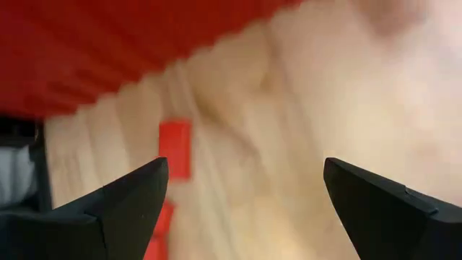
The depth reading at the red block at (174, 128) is 23 cm.
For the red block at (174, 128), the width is 3 cm.
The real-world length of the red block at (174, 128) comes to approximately 6 cm.
